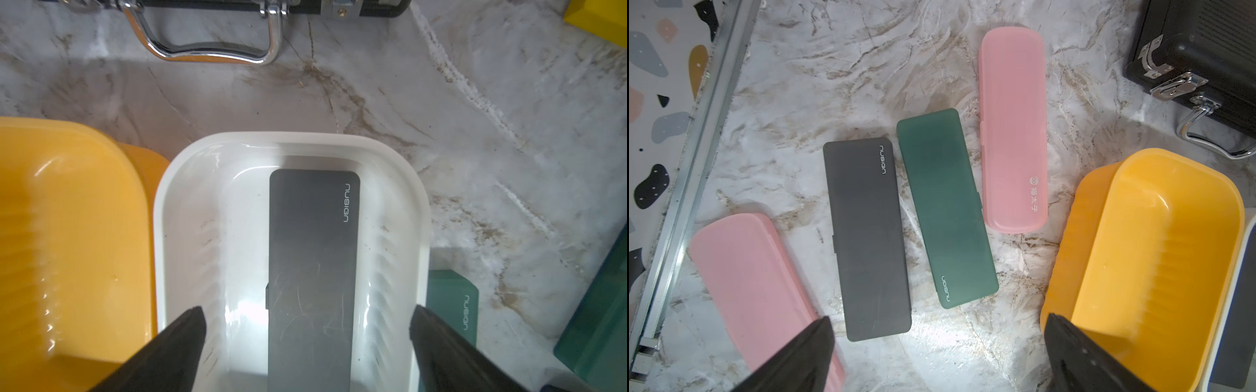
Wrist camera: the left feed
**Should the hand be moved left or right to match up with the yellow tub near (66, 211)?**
left

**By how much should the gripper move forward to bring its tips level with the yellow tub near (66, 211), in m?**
about 0.104 m

